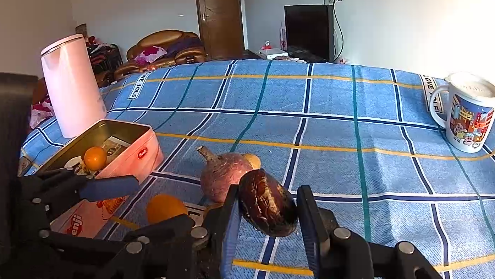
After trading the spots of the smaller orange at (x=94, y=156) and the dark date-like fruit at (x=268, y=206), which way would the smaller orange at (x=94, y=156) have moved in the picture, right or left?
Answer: right
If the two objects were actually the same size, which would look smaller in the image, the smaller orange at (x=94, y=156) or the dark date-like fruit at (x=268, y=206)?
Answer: the smaller orange
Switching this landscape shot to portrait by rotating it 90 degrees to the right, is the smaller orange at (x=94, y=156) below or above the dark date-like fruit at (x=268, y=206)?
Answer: above
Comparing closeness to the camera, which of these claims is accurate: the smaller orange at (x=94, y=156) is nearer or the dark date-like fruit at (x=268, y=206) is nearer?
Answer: the dark date-like fruit is nearer
